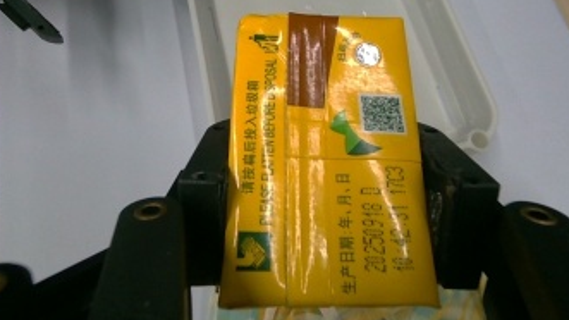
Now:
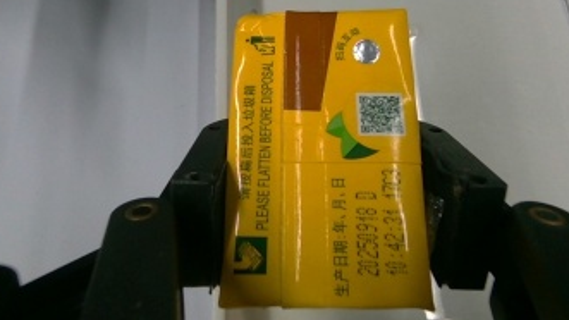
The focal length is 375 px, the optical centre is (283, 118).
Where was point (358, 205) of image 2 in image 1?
moved
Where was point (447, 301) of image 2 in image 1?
hidden
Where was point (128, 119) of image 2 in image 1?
[141, 82]
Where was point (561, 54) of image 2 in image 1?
[396, 8]
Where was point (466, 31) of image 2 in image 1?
[340, 3]
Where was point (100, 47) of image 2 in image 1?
[114, 42]
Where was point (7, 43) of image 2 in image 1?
[51, 48]
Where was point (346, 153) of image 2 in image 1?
moved
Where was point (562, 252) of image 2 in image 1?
on the gripper
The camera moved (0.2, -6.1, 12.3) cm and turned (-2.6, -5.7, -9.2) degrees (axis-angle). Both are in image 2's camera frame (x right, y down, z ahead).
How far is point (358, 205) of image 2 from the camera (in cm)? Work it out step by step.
Same point in image 1: it moved, so can't triangulate
Depth ≈ 7.8 cm
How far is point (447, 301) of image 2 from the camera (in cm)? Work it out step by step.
Same point in image 1: hidden, so can't triangulate
Depth ≈ 16.6 cm
